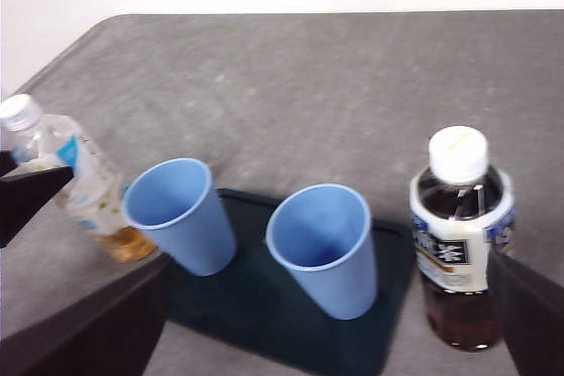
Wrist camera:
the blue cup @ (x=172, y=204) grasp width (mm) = 72
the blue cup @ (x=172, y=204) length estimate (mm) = 116
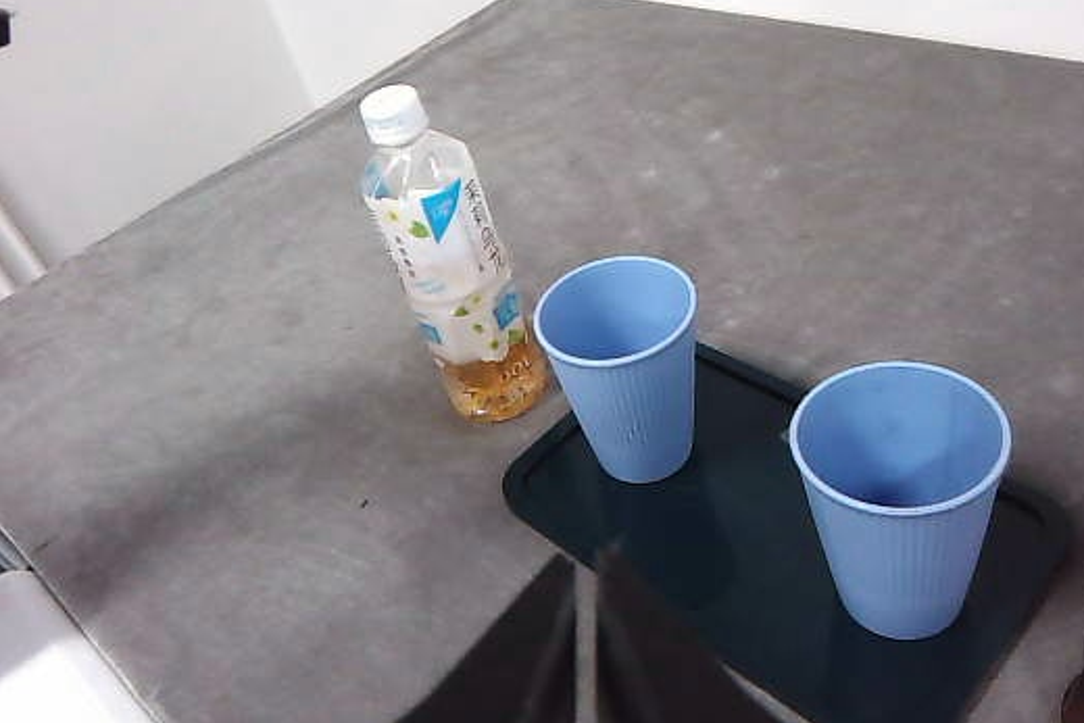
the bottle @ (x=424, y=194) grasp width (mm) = 55
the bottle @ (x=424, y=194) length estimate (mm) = 206
